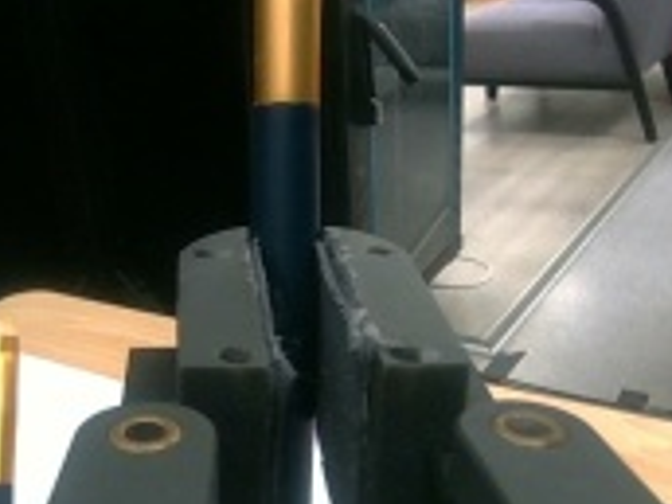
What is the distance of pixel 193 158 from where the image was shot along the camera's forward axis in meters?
1.40

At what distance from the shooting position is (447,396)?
78mm

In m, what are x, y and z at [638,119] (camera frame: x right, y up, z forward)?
(1.151, 0.503, 3.516)

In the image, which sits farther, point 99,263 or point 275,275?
point 99,263

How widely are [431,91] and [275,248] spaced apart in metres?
1.82

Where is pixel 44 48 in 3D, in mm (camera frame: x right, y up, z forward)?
(-463, 323, 1332)

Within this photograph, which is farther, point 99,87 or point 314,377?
point 99,87

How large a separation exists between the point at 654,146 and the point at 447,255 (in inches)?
53.68

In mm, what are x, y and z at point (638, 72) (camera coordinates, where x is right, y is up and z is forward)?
(1048, 623, 3216)

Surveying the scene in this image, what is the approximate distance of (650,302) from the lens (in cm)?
202.3

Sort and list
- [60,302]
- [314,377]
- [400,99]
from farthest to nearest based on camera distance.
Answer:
1. [400,99]
2. [60,302]
3. [314,377]

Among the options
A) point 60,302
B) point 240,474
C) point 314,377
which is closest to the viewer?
point 240,474

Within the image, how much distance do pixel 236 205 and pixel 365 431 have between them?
4.411 ft

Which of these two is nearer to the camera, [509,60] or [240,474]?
[240,474]

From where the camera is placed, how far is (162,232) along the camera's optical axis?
1485 millimetres

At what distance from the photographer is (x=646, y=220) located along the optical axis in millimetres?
2502

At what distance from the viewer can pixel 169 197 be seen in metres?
1.45

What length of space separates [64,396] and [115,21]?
1.08m

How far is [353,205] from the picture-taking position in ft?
5.00

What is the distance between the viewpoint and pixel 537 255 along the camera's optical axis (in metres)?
2.31

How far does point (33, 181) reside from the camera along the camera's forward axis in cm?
140.8

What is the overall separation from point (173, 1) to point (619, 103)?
2.87 metres
